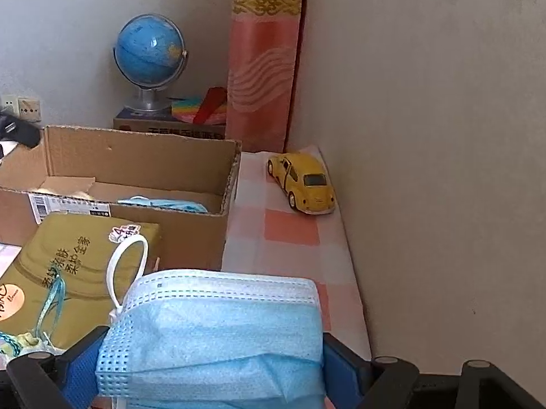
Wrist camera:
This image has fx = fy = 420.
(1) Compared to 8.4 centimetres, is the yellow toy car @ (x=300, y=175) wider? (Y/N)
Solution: N
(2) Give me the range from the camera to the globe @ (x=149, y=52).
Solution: 105.9 centimetres
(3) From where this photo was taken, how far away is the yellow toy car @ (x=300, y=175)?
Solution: 44.6 centimetres
